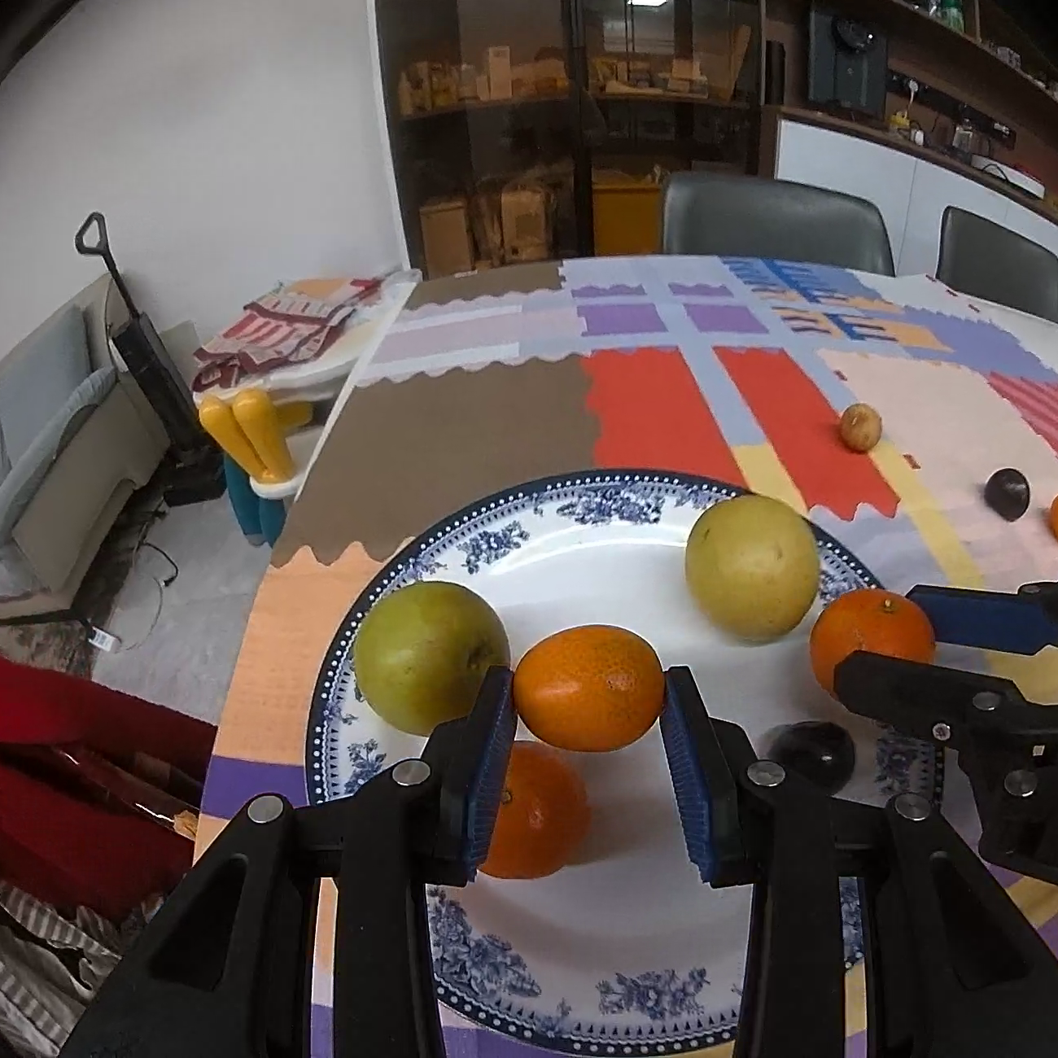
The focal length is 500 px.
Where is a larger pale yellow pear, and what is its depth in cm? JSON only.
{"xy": [753, 566], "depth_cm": 14.8}
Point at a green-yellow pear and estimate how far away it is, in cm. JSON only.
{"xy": [428, 654], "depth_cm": 12.9}
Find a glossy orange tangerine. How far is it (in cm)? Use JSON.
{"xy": [590, 688], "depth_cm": 10.3}
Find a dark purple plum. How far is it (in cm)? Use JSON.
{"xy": [807, 754], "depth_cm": 12.6}
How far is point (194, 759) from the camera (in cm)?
23.7
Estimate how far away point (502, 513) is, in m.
0.208
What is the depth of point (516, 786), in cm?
11.3
